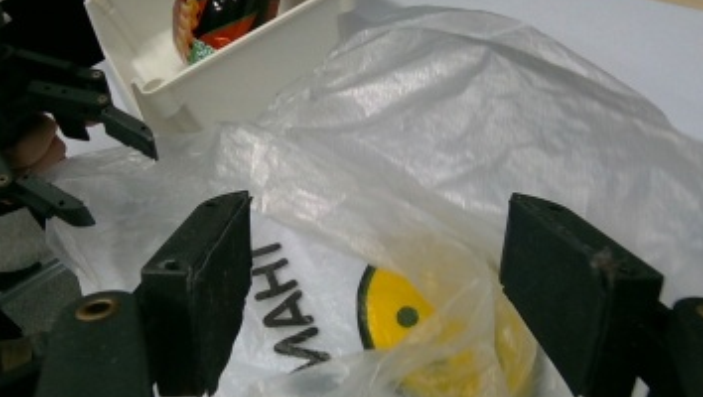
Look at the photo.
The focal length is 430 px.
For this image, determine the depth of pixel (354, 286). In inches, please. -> 10.4 in.
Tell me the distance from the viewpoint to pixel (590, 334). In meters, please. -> 0.072 m.
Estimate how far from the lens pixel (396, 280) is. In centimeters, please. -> 26.1 cm.
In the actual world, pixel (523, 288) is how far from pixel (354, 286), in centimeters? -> 17.8 cm.
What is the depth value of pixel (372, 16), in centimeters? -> 46.3 cm.
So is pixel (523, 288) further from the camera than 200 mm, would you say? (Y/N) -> N.
